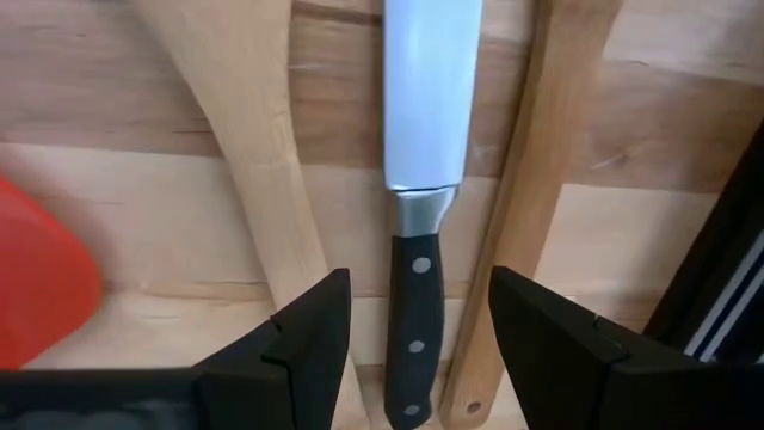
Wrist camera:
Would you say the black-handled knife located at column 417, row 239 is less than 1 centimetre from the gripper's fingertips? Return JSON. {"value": false}
